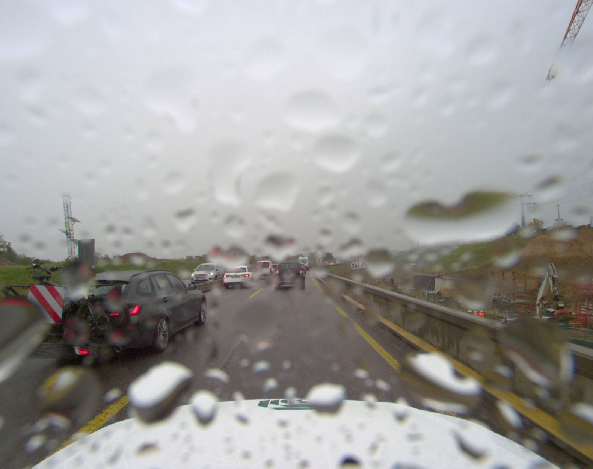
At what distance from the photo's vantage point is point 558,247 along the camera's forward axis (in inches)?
3089

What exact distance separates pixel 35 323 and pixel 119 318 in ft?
3.25

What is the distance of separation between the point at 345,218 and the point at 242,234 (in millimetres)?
9378

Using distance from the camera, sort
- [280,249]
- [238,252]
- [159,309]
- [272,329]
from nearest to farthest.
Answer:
[159,309]
[272,329]
[280,249]
[238,252]

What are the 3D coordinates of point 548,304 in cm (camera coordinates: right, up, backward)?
(2129, -589, -3141)

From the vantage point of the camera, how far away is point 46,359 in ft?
14.0

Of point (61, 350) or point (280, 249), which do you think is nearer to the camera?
point (61, 350)

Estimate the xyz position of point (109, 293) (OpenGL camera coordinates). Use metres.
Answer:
(-2.55, -0.79, -4.79)

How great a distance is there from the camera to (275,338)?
23.3ft

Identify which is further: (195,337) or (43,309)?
(195,337)

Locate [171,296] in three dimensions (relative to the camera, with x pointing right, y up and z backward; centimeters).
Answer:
(-241, -117, -680)

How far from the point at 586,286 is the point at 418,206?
4324cm

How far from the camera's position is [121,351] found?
16.3 feet

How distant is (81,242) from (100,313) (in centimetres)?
96

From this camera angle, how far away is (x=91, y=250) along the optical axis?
4711 mm

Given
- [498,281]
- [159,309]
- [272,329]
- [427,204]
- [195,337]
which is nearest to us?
[159,309]

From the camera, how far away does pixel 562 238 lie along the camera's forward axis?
264 ft

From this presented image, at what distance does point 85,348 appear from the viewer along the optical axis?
4426mm

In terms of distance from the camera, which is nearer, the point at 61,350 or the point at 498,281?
the point at 61,350

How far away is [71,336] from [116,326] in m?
0.56

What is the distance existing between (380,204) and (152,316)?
1080cm

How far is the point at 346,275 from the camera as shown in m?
14.3

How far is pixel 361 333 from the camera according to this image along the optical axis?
747 cm
